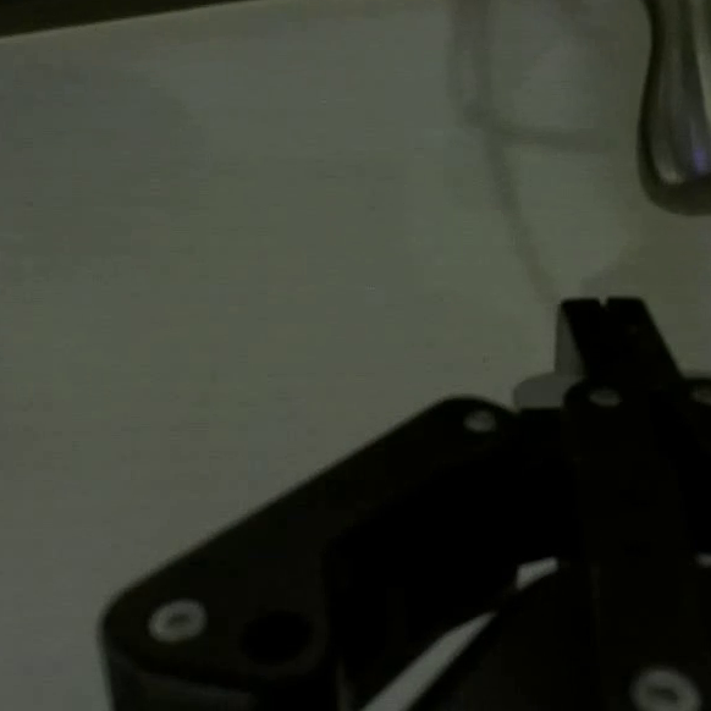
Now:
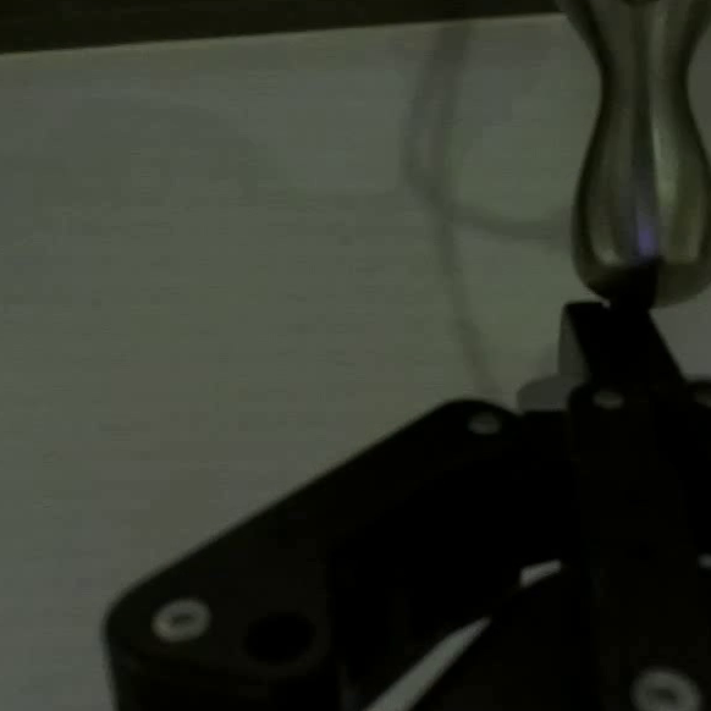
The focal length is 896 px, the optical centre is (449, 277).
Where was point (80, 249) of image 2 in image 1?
[168, 201]
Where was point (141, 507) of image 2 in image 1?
[247, 425]
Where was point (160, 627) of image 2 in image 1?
on the gripper
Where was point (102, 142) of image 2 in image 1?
[177, 102]
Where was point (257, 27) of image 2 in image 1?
out of view
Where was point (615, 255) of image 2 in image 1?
[676, 175]
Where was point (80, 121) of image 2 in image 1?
[155, 84]
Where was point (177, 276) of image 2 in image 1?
[259, 220]
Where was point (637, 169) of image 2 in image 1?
[686, 96]
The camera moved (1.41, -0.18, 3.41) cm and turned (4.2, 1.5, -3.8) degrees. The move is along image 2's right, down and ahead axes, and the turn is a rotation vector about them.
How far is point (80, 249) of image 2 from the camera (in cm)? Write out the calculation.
Same point in image 1: (168, 201)
Lens distortion: small
Without the rotation = (168, 201) rotated by (-4.2, -1.5, 3.8) degrees = (147, 247)
Disparity in x = 147 − 80 = 67 px
Pixels from centre = 147 − 449 = -302 px
Depth = (focal length × move right − pixels from centre × move ahead) ÷ disparity = (896 × 1.41 − (-302) × 3.41) ÷ 67 = (1263.36 − (-1029.82)) ÷ 67 = 2293.18 ÷ 67 = 34.2 cm
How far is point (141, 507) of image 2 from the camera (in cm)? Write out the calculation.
Same point in image 1: (247, 425)
Lens distortion: small
Without the rotation = (247, 425) rotated by (-4.2, -1.5, 3.8) degrees = (207, 480)
Disparity in x = 207 − 141 = 66 px
Pixels from centre = 207 − 449 = -242 px
Depth = (focal length × move right − pixels from centre × move ahead) ÷ disparity = (896 × 1.41 − (-242) × 3.41) ÷ 66 = (1263.36 − (-825.22)) ÷ 66 = 2088.58 ÷ 66 = 31.6 cm
